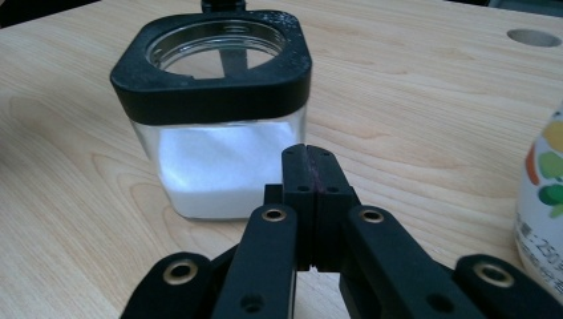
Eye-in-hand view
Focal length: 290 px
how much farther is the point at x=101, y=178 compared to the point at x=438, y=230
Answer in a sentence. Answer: Relative to the point at x=438, y=230, the point at x=101, y=178 is further back by 30 millimeters.
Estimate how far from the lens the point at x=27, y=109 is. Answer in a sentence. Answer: In this image, the depth of the point at x=27, y=109 is roughly 232 millimeters.
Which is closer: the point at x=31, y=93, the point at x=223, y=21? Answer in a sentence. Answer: Of the two, the point at x=31, y=93 and the point at x=223, y=21, the one nearest the camera is the point at x=223, y=21.
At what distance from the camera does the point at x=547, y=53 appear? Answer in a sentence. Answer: From the viewpoint of this photo, the point at x=547, y=53 is 281 millimeters away.
